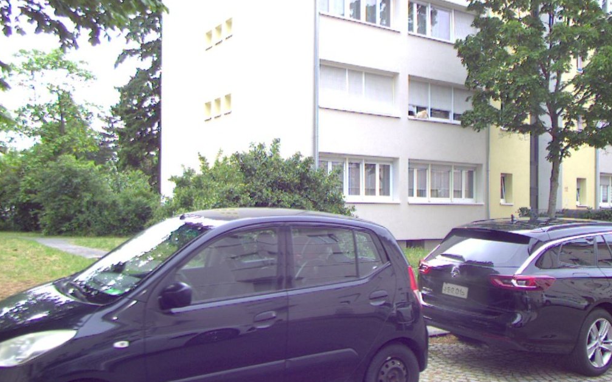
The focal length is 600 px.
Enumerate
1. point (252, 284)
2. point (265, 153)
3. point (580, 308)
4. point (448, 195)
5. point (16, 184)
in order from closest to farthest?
point (252, 284)
point (580, 308)
point (265, 153)
point (448, 195)
point (16, 184)

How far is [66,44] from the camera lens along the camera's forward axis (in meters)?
8.95

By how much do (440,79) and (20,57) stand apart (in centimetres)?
2916

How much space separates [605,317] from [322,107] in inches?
510

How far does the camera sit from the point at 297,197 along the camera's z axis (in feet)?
50.2

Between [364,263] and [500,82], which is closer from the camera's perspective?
[364,263]

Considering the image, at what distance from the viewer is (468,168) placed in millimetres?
22779

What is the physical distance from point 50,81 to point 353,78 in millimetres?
24492

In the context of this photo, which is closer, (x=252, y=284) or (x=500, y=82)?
(x=252, y=284)

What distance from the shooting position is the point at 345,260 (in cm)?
505

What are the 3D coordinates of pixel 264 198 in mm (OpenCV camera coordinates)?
(-1069, 186, 15153)

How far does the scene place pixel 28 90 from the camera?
38696 millimetres

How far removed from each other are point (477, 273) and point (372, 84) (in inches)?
573

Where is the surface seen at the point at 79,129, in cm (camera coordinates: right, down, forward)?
(-1413, -368, 3720)

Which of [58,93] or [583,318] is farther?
[58,93]

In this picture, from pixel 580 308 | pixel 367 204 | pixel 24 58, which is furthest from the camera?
pixel 24 58

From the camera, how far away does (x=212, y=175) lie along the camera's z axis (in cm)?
1602

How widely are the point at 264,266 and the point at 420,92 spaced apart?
690 inches

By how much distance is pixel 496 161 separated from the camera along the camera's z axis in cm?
2294

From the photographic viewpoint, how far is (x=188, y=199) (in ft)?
57.6

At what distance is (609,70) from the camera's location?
644 inches

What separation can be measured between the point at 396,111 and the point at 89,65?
26755 millimetres

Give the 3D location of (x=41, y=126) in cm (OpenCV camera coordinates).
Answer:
(-1607, -374, 3616)
